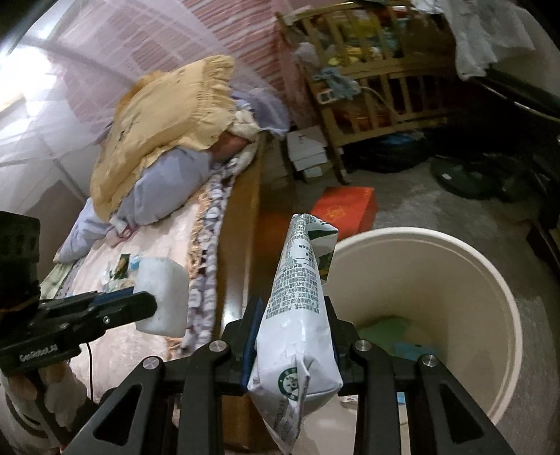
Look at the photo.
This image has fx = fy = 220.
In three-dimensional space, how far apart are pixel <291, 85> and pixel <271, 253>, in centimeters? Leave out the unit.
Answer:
127.4
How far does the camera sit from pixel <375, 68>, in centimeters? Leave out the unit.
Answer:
67.0
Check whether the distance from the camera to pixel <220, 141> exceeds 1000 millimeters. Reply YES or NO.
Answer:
NO
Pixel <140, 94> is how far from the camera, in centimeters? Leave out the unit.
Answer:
51.4
